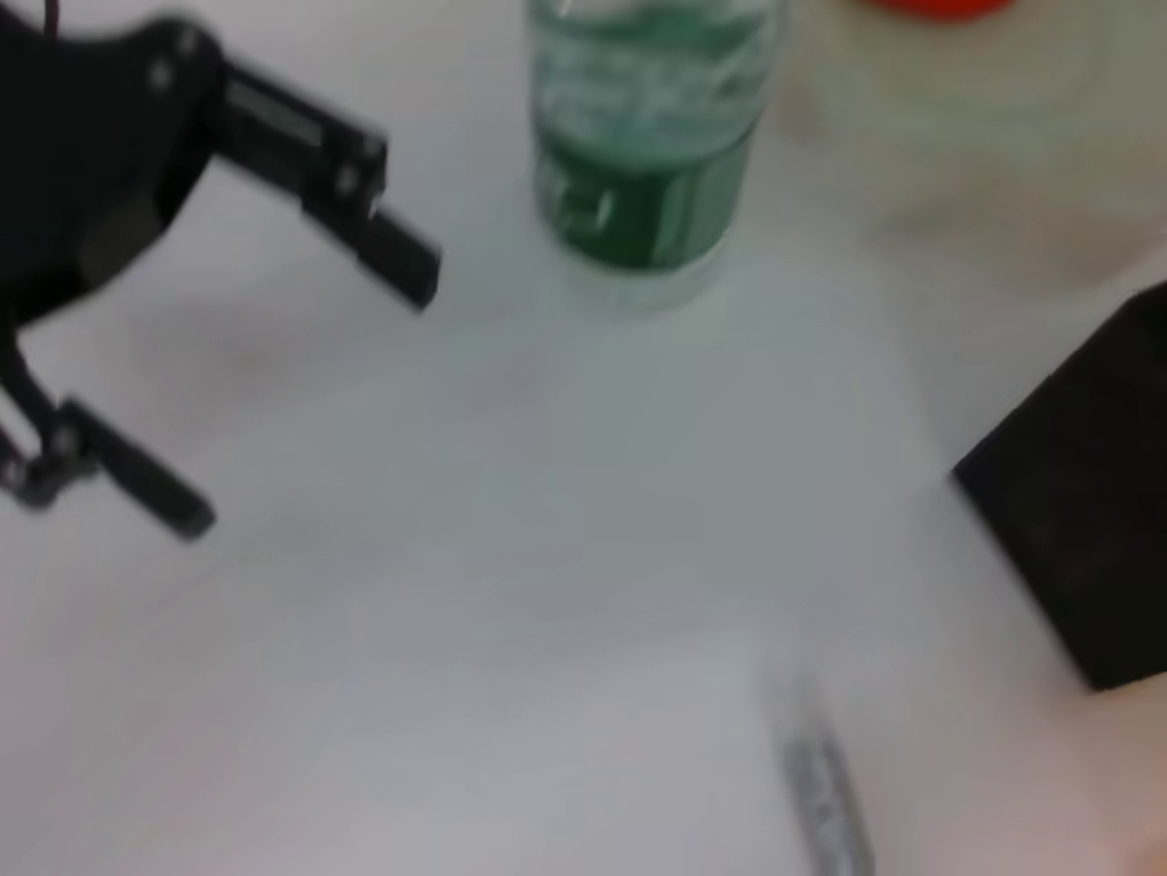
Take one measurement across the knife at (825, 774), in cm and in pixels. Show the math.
True span ≈ 1.6 cm
Edges: (788, 787), (847, 767)
Span in the image = √((847 - 788)² + (787 - 767)²) = 62 px
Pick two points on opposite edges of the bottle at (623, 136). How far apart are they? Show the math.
True span ≈ 5.3 cm
Edges: (535, 136), (752, 136)
Span in the image = 752 - 535 = 217 px
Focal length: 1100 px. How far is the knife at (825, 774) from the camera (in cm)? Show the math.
Depth = focal length × true span / span in the image = 1100 × 1.6 / 62 = 28.4 cm
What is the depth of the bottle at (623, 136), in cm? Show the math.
Depth = focal length × true span / span in the image = 1100 × 5.3 / 217 = 26.9 cm
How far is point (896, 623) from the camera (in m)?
0.307
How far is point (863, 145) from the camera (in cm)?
36.6
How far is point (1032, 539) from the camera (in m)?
0.294
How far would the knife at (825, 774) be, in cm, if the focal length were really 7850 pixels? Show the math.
Depth = focal length × true span / span in the image = 7850 × 1.6 / 62 = 202.6 cm
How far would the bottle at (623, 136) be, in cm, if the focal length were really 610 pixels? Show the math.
Depth = focal length × true span / span in the image = 610 × 5.3 / 217 = 14.9 cm
